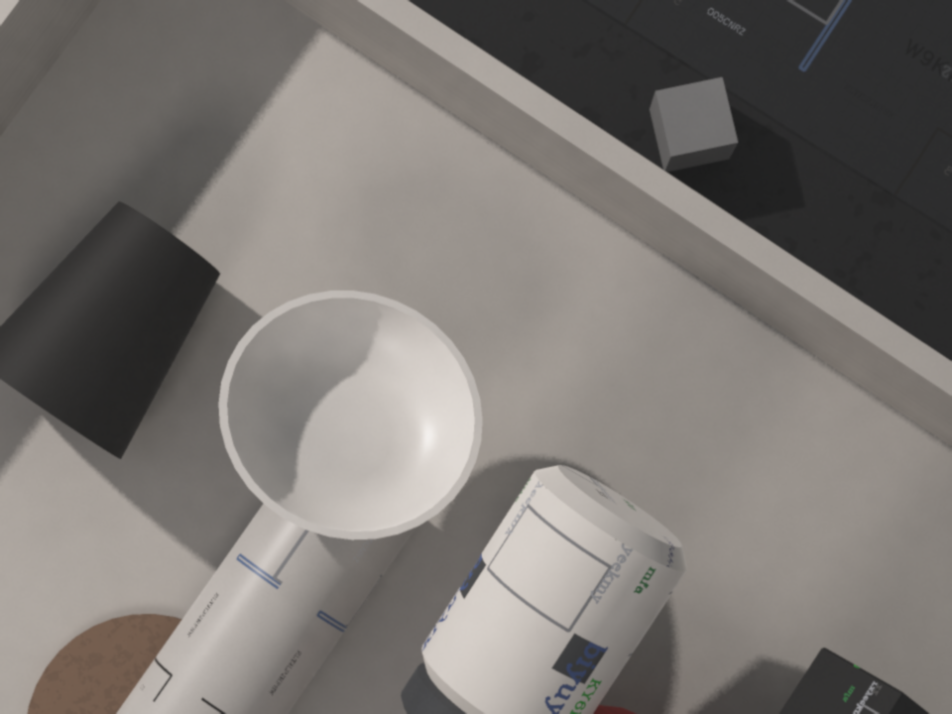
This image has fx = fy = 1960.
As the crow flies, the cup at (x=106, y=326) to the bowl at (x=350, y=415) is 9.6 centimetres.
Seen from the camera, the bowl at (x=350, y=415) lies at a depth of 73.0 centimetres.
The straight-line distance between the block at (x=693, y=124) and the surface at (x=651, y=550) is 19.9 centimetres.
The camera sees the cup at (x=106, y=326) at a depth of 72.8 centimetres.
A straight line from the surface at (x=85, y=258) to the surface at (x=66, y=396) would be 5.4 centimetres long.
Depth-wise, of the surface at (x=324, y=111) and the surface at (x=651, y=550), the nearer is the surface at (x=651, y=550).
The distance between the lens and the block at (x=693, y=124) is 77.9 centimetres.
